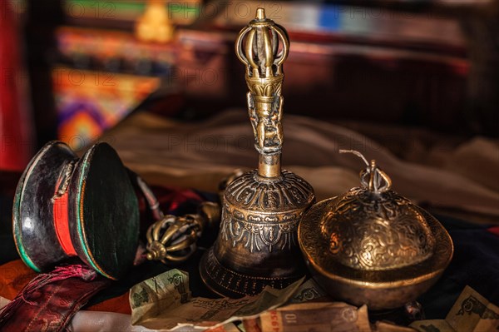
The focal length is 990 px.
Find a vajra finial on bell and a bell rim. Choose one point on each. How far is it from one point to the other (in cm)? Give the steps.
Vajra finial on bell: at (265, 86), depth: about 62.3 cm
Bell rim: at (234, 275), depth: about 65.1 cm
Gap in the image plane: about 12.2 cm
Depth gap = 65.1 - 62.3 = 2.8 cm
Distance = sqrt(gap in the image plane^2 + depth gap^2) = sqrt(12.2^2 + 2.8^2) = 12.5 cm
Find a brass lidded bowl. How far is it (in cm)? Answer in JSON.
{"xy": [374, 245], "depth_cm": 57.8}
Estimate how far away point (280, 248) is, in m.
0.64
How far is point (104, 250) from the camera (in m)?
0.65
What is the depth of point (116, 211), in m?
0.68
